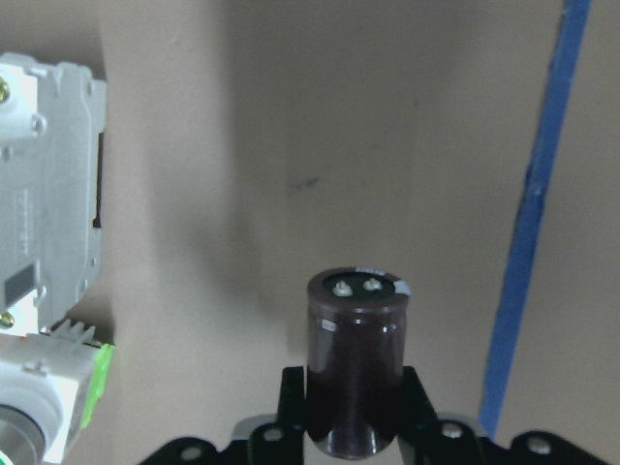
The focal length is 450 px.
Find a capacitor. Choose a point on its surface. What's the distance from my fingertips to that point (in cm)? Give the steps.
Where the fingertips would meet: at (347, 395), depth ~ 16.0 cm
Capacitor: at (356, 304), depth ~ 13.0 cm
Forward = object depth - fingertip depth = 13.0 - 16.0 = -3.0 cm
Right of the fingertips ~ 0.0 cm
Down from the fingertips ~ -3.7 cm
Straight-line distance = sqrt(forward**2 + right**2 + down**2) = sqrt((-3.0)**2 + 0.0**2 + (-3.7)**2) = 4.8 cm
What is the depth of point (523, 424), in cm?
19.8
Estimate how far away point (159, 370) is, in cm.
18.6
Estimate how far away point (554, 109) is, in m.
0.158
